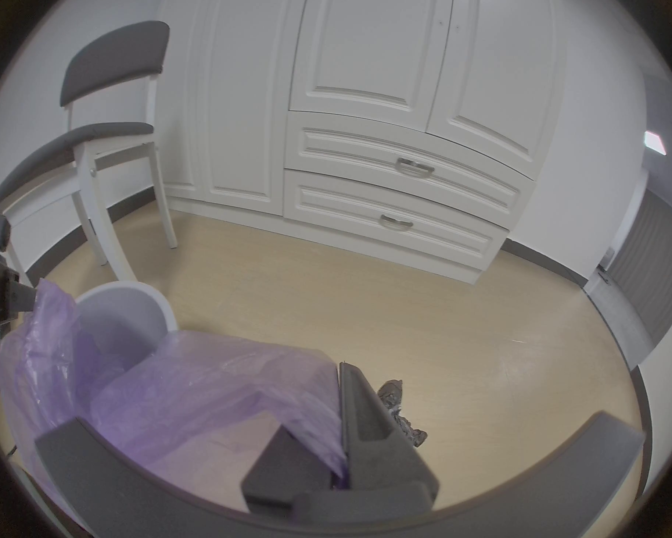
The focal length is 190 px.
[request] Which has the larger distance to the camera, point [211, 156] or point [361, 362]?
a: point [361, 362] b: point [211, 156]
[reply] b
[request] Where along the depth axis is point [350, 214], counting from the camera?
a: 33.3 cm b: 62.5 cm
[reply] b
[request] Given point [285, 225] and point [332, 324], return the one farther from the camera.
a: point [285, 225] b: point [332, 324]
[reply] a
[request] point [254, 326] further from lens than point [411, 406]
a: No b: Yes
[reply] b
